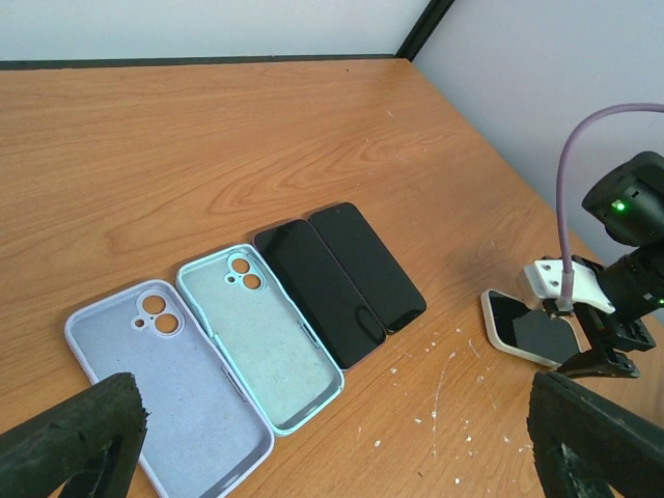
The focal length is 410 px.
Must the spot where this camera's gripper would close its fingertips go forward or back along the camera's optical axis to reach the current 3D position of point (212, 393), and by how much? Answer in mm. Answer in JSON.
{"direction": "forward", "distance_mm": 186}

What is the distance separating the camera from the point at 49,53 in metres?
0.401

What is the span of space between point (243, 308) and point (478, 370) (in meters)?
0.254

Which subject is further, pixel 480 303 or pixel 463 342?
pixel 480 303

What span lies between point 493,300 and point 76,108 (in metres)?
0.479

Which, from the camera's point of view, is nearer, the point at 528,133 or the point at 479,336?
the point at 479,336

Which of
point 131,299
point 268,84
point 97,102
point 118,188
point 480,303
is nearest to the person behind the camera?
point 131,299

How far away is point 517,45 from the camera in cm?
72.0

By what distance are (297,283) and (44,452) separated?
0.301 m

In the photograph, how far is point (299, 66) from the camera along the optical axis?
59.6cm

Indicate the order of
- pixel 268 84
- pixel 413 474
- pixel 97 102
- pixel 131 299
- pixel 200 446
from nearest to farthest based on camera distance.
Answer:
pixel 200 446
pixel 131 299
pixel 413 474
pixel 97 102
pixel 268 84

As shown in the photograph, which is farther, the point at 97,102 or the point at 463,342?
the point at 463,342

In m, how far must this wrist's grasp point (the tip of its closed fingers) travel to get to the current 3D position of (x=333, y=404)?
0.246

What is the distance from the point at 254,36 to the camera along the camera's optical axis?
55.9 centimetres

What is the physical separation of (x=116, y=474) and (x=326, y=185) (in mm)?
410

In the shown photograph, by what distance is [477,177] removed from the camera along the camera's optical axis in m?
0.662

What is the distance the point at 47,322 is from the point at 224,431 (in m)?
0.136

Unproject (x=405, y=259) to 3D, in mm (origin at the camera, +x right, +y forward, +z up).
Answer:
(87, 464, -11)

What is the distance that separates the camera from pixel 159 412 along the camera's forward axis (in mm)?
260

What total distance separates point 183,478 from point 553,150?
771 mm

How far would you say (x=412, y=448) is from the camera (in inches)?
13.14

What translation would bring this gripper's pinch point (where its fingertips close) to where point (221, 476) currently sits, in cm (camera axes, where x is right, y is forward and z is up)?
(-6.9, 16.1, -10.9)

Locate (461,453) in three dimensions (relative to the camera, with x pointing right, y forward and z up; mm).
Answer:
(116, 353, -179)

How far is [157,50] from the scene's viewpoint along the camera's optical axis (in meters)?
0.477

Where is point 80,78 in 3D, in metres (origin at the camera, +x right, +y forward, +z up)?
(-0.241, 0.389, 0.167)

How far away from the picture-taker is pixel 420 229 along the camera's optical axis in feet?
1.669

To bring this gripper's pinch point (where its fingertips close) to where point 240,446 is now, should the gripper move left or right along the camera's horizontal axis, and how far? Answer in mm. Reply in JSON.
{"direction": "left", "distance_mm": 61}
